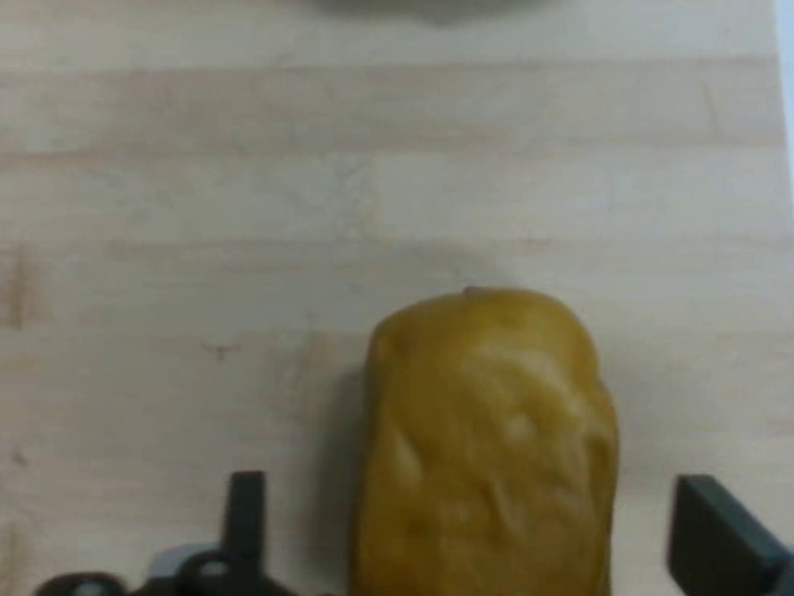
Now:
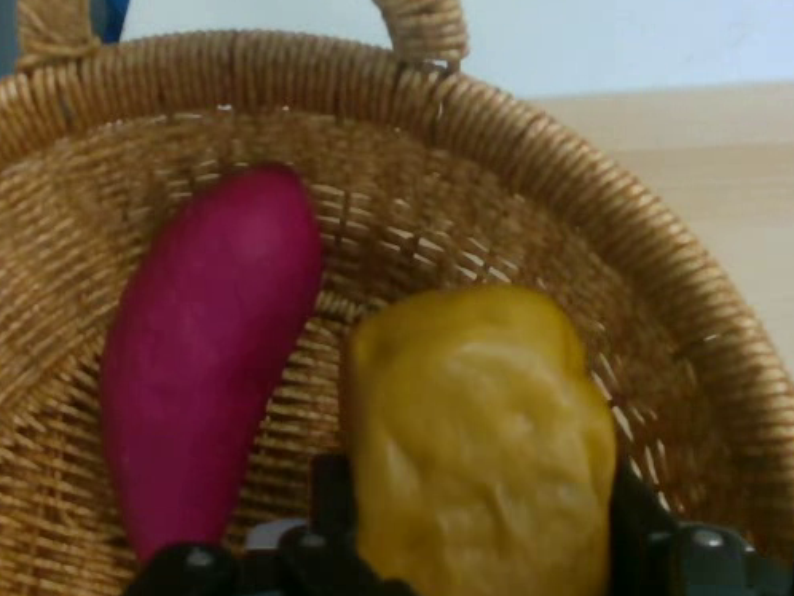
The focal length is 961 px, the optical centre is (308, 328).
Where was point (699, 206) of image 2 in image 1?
out of view
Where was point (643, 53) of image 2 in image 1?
out of view
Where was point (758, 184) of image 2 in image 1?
out of view
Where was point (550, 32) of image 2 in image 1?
out of view
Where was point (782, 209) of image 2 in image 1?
out of view
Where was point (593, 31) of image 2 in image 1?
out of view
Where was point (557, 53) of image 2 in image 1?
out of view
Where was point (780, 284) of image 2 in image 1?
out of view
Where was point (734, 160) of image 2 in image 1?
out of view
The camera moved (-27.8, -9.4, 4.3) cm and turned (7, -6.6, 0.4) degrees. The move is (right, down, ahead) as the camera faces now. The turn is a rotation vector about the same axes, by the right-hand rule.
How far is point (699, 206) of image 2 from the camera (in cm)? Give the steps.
In image 1: out of view, so can't triangulate
Depth by eye: about 28.5 cm
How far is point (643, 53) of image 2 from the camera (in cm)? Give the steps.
In image 1: out of view, so can't triangulate
Depth by eye: about 31.9 cm
